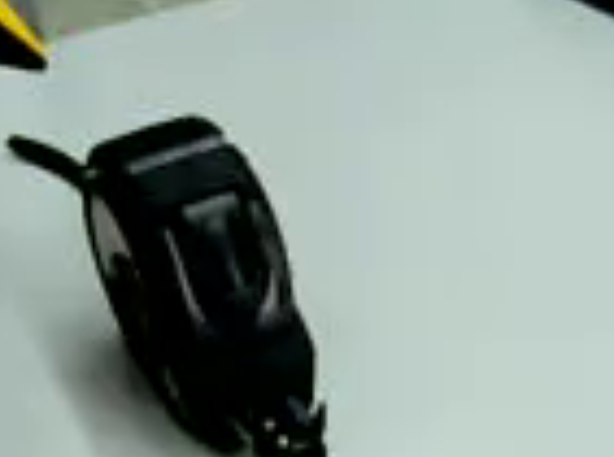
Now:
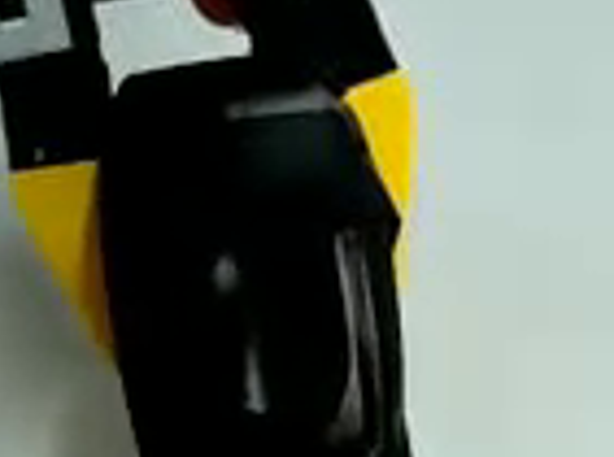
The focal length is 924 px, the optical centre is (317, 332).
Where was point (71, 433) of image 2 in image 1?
[67, 379]
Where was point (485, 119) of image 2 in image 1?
[253, 129]
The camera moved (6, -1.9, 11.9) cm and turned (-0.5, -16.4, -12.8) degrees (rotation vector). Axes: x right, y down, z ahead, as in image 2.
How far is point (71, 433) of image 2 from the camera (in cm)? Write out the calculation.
Match in image 1: (67, 379)
Lens distortion: too large to triangulate
Depth by eye: about 20.6 cm
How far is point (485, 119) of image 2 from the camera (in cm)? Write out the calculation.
Match in image 1: (253, 129)
Lens distortion: too large to triangulate
Depth by eye: about 32.2 cm
